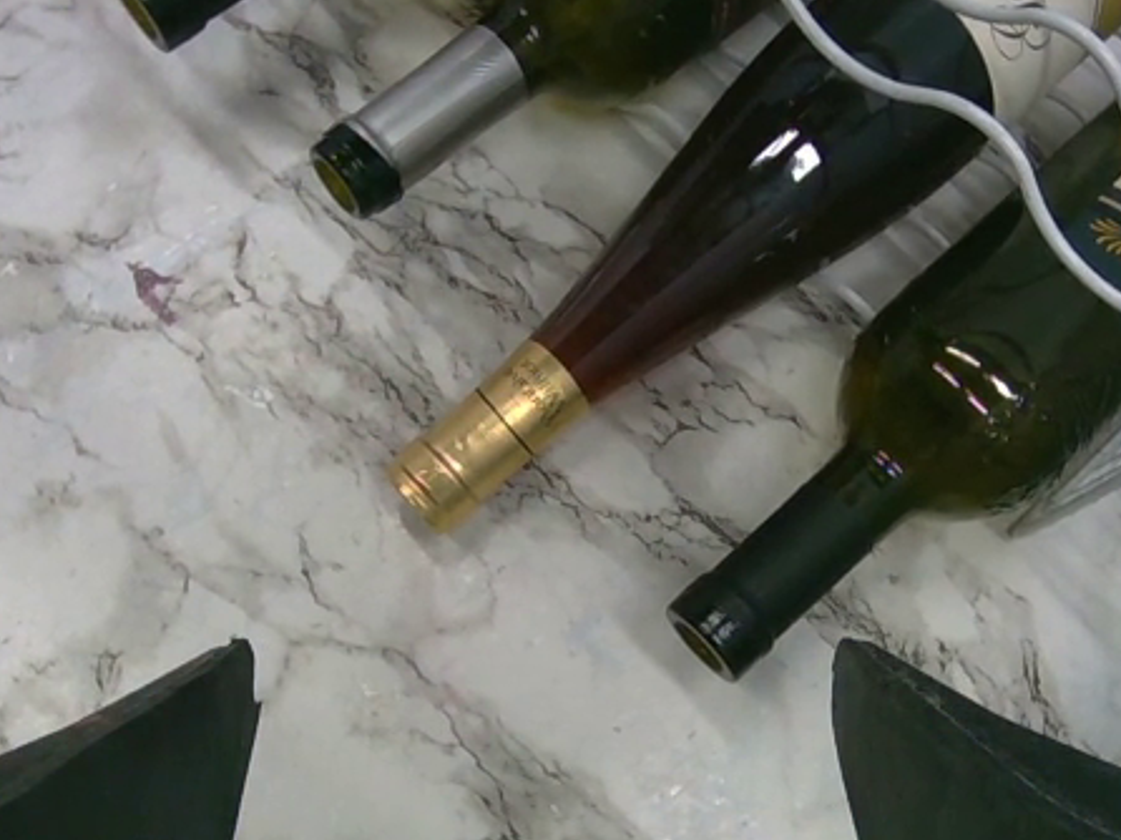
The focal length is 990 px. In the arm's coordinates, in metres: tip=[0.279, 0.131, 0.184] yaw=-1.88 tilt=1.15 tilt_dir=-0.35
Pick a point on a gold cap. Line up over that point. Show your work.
Gold cap: pixel (506, 421)
Spot straight below the gripper: (523, 750)
Error right in the picture: about -0.005 m
Error up in the picture: about 0.095 m
Picture right, in the arm's axes = (cos(yaw), sin(yaw)) = (cos(-1.88), sin(-1.88)) = (-0.304, -0.953)
Picture up, in the arm's axes = (-sin(yaw), cos(yaw)) = (0.953, -0.304)
Move = error right * picture right + error up * picture up = -0.005 * (-0.304, -0.953) + 0.095 * (0.953, -0.304) = (0.092, -0.024) m
New position = tip + move = (0.279, 0.131) + (0.092, -0.024) = (0.371, 0.107) m
Distance to move = sqrt(0.092^2 + (-0.024)^2) = 0.095 m
Lined up to begin with (within 0.02 m)? 0.095 >= 0.02, so no
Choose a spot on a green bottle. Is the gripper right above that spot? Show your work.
Green bottle: pixel (601, 11)
Spot straight below the gripper: (523, 750)
Error right in the picture: about 0.024 m
Error up in the picture: about 0.224 m
Picture right, in the arm's axes = (cos(yaw), sin(yaw)) = (cos(-1.88), sin(-1.88)) = (-0.304, -0.953)
Picture up, in the arm's axes = (-sin(yaw), cos(yaw)) = (0.953, -0.304)
Move = error right * picture right + error up * picture up = 0.024 * (-0.304, -0.953) + 0.224 * (0.953, -0.304) = (0.206, -0.091) m
New position = tip + move = (0.279, 0.131) + (0.206, -0.091) = (0.485, 0.040) m
Distance to move = sqrt(0.206^2 + (-0.091)^2) = 0.225 m
Lined up (within 0.02 m)? 0.225 >= 0.02, so no
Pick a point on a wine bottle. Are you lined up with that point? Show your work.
Wine bottle: pixel (999, 368)
Spot straight below the gripper: (523, 750)
Error right in the picture: about 0.134 m
Error up in the picture: about 0.100 m
Picture right, in the arm's axes = (cos(yaw), sin(yaw)) = (cos(-1.88), sin(-1.88)) = (-0.304, -0.953)
Picture up, in the arm's axes = (-sin(yaw), cos(yaw)) = (0.953, -0.304)
Move = error right * picture right + error up * picture up = 0.134 * (-0.304, -0.953) + 0.100 * (0.953, -0.304) = (0.055, -0.158) m
New position = tip + move = (0.279, 0.131) + (0.055, -0.158) = (0.334, -0.027) m
Distance to move = sqrt(0.055^2 + (-0.158)^2) = 0.167 m
Lined up (within 0.02 m)? 0.167 >= 0.02, so no
